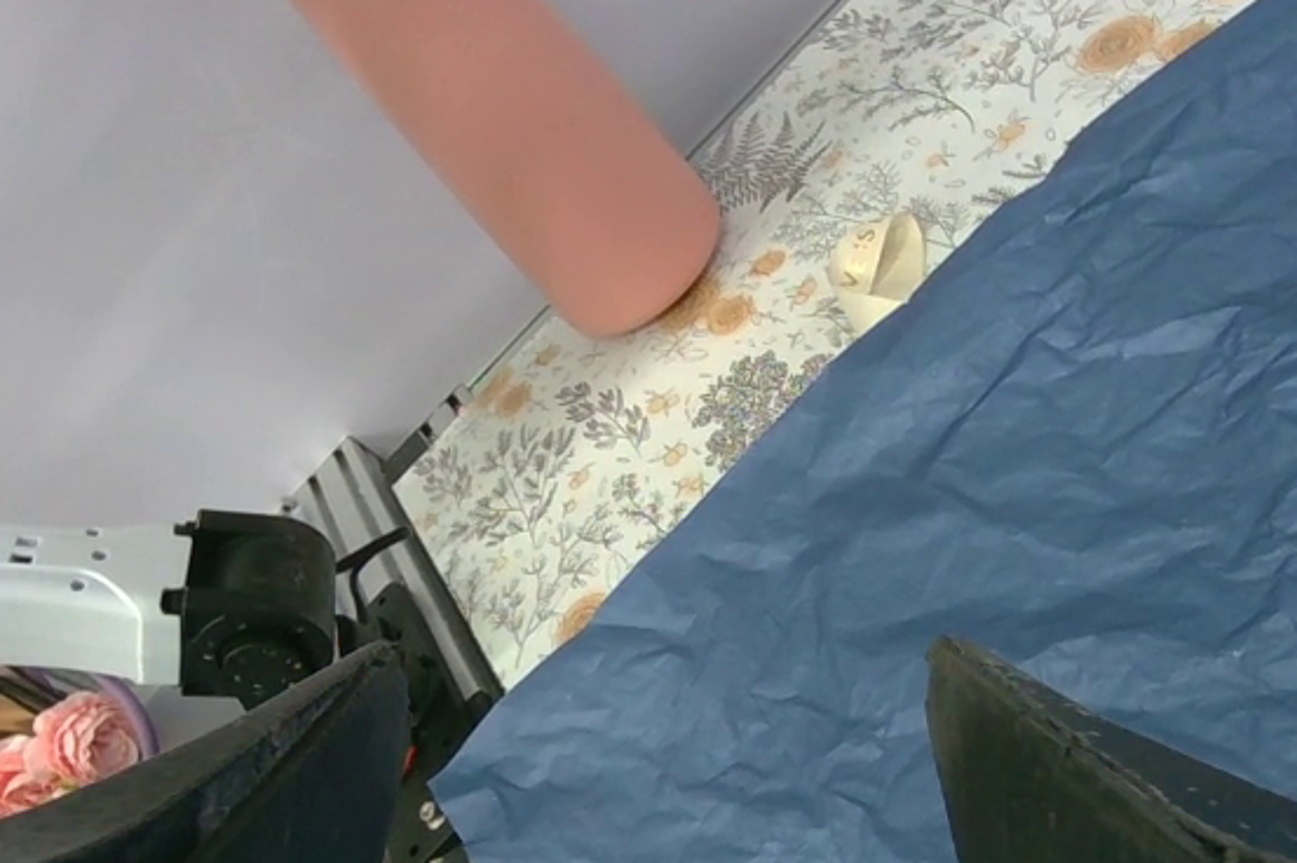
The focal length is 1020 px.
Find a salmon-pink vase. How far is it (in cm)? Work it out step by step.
Position in the image: (554, 158)
Edges: (432, 168), (582, 40)
Size in pixels = √((582 − 432)² + (168 − 40)²) = 197 px
True size ≈ 10.7 cm
Distance = focal length × true size / size in pixels = 1020 × 10.7 / 197 = 55.4 cm
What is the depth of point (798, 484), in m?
0.469
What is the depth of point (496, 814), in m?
0.465
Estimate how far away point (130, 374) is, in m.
0.707
